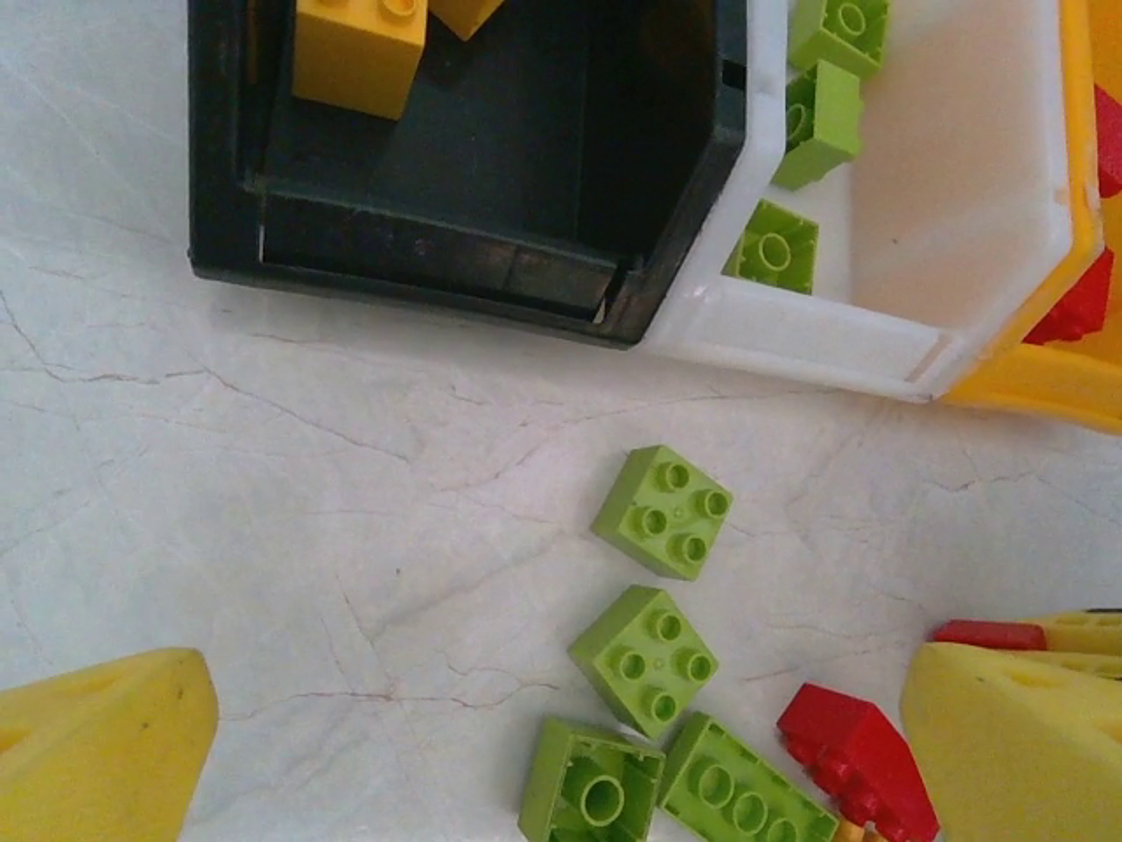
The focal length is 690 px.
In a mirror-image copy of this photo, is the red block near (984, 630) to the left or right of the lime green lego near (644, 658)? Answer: Left.
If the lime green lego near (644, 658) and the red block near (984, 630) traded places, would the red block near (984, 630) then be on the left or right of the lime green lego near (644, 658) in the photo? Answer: Left.
